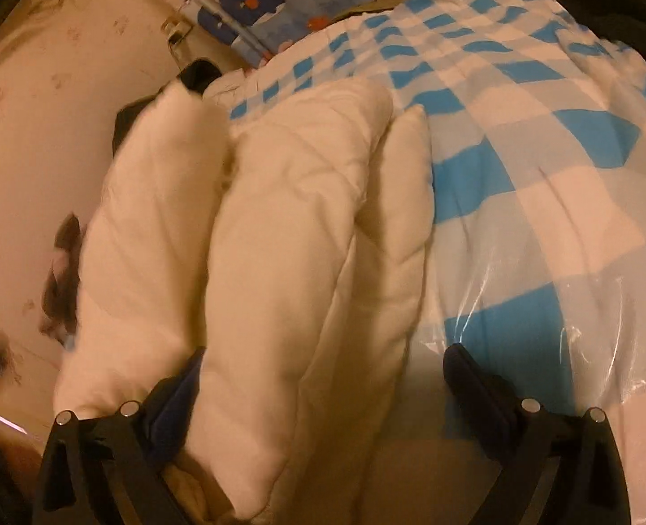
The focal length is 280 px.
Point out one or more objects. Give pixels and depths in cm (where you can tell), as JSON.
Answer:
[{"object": "blue whale-print panel", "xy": [263, 8]}, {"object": "blue-and-white checked cover", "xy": [531, 161], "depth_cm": 12.9}, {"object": "pale pink wall", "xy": [38, 129]}]

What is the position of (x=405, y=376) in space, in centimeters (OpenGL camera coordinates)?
(4.0, -5.6, -12.4)

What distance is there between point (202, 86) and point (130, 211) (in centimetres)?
99.4

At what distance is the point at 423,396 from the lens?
0.375 ft

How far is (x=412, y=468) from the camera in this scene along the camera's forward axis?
0.319 ft

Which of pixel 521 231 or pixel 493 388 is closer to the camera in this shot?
pixel 493 388

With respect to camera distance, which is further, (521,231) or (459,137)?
(459,137)

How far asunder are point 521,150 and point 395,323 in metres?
0.142

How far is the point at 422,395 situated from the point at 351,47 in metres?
0.623

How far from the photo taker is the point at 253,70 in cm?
82.0

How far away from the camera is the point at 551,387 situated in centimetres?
8.0

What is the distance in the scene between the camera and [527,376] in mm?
89

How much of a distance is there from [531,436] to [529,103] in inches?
9.04

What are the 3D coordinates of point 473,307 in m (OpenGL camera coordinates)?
(0.074, -0.022, -0.121)

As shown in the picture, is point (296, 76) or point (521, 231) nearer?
point (521, 231)

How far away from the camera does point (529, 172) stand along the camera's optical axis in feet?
0.418

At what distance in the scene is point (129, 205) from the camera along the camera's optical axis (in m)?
0.091

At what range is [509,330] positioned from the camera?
10.4cm
